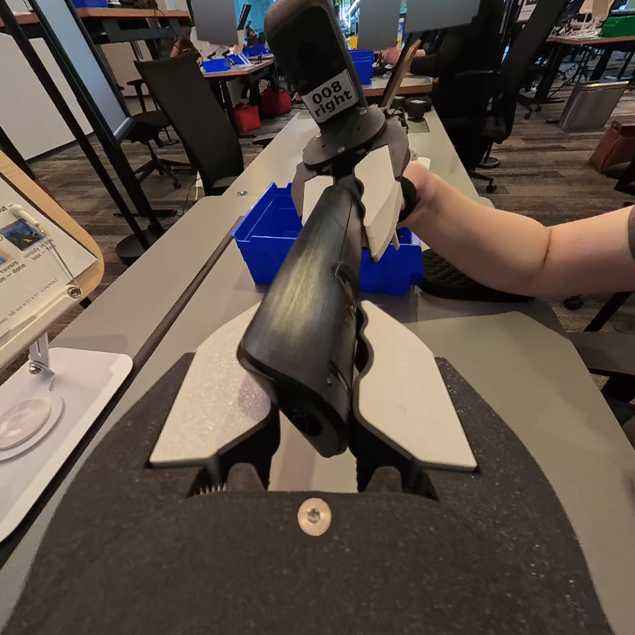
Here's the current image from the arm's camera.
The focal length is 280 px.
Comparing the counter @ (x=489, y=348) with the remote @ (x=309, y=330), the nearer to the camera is the remote.
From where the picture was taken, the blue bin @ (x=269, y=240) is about 42 cm away.
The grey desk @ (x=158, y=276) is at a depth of 54 cm.
